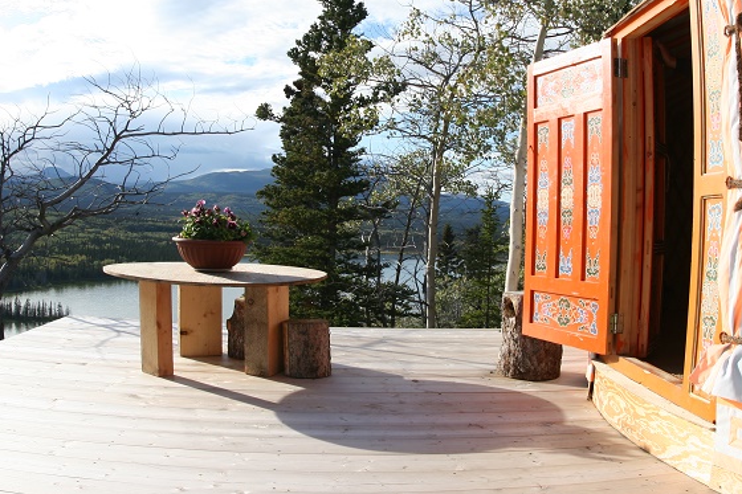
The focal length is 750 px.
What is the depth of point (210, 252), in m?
3.94
